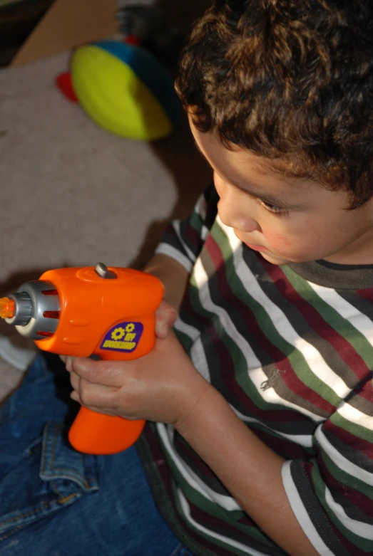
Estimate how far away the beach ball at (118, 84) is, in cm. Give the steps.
Edges: (73, 91), (175, 92)
Physical size ≈ 23.9 cm
Size in pixels = sqrt((175 - 73)^2 + (92 - 91)^2) = 102 px
Focal length ≈ 660 px
Distance from the camera = focal length * physical size / size in pixels = 660 * 23.9 / 102 = 154.6 cm
